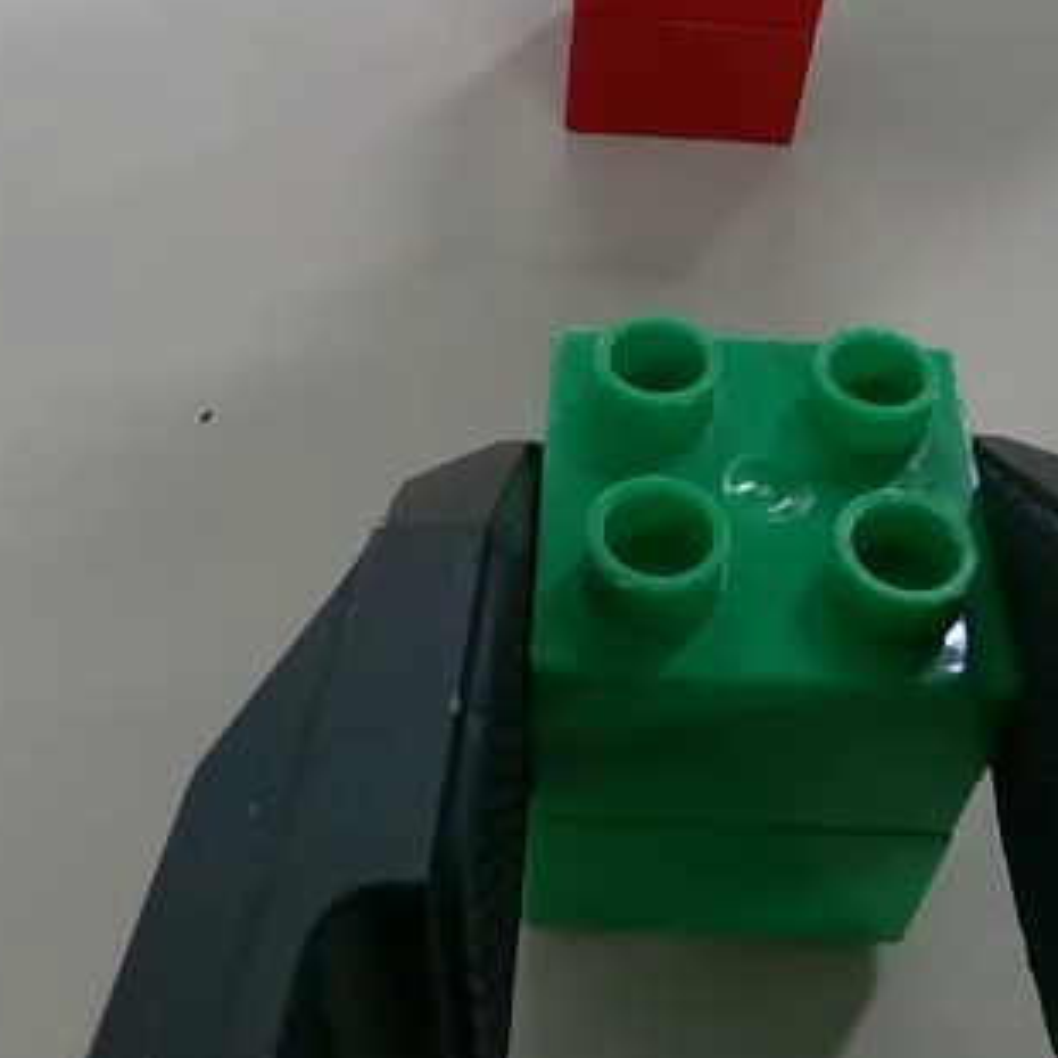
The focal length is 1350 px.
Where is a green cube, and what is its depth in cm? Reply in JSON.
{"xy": [752, 622], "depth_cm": 8.7}
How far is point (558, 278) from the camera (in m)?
0.17
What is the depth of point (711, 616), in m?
0.09
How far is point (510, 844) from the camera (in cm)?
7.9
